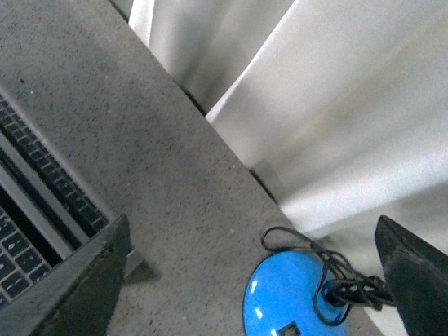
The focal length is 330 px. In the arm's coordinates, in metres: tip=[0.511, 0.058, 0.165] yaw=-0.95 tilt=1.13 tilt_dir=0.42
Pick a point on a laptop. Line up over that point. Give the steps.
Laptop: at (28, 211)
Going straight down, the gripper lands at: (114, 309)
Offset right in the picture: about -0.095 m
Offset up in the picture: about 0.078 m
Picture right, in the arm's axes = (cos(yaw), sin(yaw)) = (cos(-0.95), sin(-0.95)) = (0.582, -0.813)
Picture up, in the arm's axes = (-sin(yaw), cos(yaw)) = (0.813, 0.582)
Move = offset right * picture right + offset up * picture up = -0.095 * (0.582, -0.813) + 0.078 * (0.813, 0.582) = (0.008, 0.123) m
New position = tip + move = (0.511, 0.058) + (0.008, 0.123) = (0.519, 0.181) m
Length of the move = sqrt(0.008^2 + 0.123^2) = 0.123 m
Already lined up (within 0.02 m)? 0.123 >= 0.02, so no
